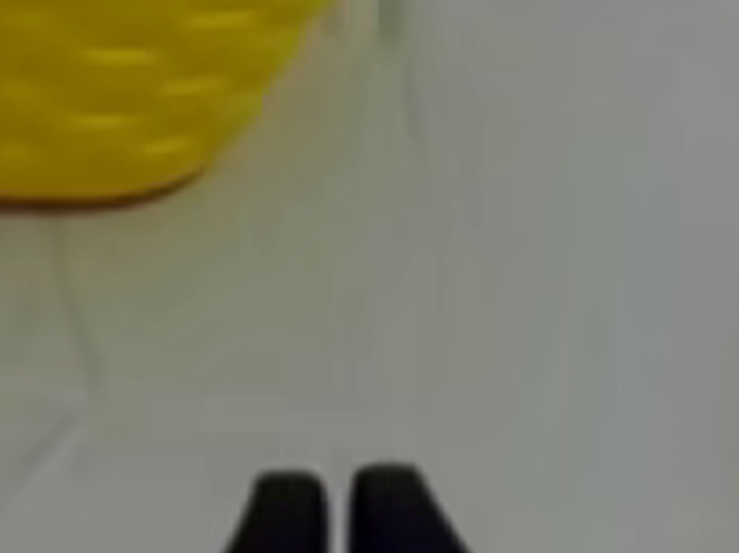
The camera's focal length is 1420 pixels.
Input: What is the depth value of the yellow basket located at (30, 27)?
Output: Approximately 34.2 cm.
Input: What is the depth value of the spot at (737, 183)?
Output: Approximately 50.5 cm.
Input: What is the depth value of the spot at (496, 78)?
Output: Approximately 51.7 cm.
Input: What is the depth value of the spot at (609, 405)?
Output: Approximately 40.8 cm.
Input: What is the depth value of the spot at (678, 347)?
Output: Approximately 43.2 cm.
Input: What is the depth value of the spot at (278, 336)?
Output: Approximately 39.4 cm.
